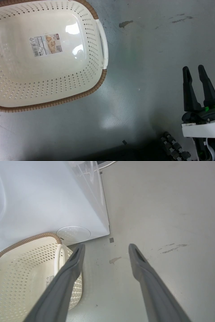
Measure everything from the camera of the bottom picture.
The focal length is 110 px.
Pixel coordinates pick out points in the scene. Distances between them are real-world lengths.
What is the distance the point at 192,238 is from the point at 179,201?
0.154 m

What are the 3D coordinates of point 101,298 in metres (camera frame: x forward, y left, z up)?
(0.352, 0.018, -0.182)

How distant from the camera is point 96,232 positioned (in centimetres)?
37.7

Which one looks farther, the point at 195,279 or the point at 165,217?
the point at 165,217

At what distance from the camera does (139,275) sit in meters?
0.083

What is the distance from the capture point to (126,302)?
32.7 centimetres

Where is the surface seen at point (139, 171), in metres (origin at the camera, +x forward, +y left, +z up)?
(0.535, -0.156, 0.346)

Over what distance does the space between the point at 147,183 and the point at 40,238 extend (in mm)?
488

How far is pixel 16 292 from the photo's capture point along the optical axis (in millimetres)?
390

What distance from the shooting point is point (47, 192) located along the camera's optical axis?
21.4cm

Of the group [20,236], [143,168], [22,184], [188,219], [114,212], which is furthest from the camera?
[143,168]

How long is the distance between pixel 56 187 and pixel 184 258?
0.387 metres

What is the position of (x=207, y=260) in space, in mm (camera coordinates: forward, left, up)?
(313, -285, -55)

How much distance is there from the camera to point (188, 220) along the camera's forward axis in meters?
0.375

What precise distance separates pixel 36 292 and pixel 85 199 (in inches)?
16.34

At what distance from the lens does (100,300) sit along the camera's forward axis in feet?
1.151

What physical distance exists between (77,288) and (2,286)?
279 mm

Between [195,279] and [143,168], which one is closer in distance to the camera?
[195,279]

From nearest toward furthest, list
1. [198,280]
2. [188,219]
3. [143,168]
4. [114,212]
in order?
[198,280], [188,219], [114,212], [143,168]

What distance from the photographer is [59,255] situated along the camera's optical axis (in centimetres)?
26.1

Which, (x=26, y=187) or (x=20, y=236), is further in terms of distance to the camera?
(x=20, y=236)

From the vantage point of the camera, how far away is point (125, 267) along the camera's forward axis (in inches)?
14.63

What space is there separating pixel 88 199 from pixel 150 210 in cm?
28.0
